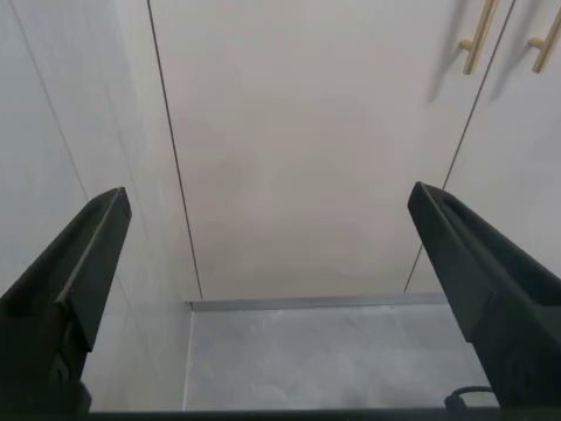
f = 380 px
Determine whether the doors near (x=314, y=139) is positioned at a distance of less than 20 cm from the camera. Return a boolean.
false
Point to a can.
I can't spot any can.
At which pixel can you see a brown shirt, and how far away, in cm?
The camera can't see the brown shirt from here.
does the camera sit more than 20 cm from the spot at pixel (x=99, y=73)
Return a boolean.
true
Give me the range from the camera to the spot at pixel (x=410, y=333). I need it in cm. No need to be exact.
83 cm
